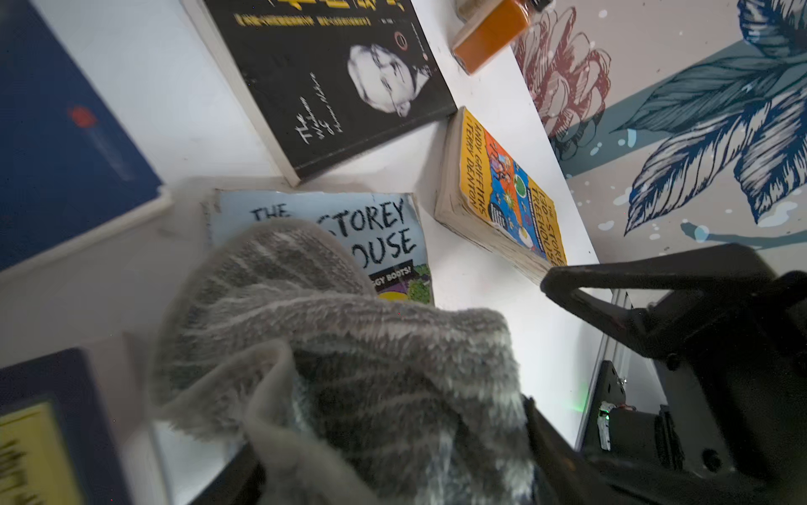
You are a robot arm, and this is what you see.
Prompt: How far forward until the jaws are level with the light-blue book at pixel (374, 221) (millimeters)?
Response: 114 millimeters

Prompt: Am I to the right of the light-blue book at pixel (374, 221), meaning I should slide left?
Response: yes

